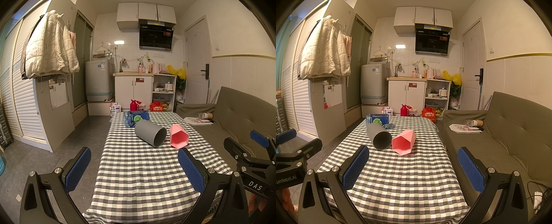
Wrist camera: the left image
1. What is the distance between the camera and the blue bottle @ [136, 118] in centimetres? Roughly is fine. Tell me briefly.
Roughly 46 cm from the viewpoint.
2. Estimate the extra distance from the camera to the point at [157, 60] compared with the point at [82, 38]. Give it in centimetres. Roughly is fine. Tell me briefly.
The point at [157, 60] sits 65 cm further back.
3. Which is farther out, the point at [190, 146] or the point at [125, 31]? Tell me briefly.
The point at [125, 31] lies farther out.
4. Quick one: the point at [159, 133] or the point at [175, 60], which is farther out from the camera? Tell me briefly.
The point at [175, 60] is further.
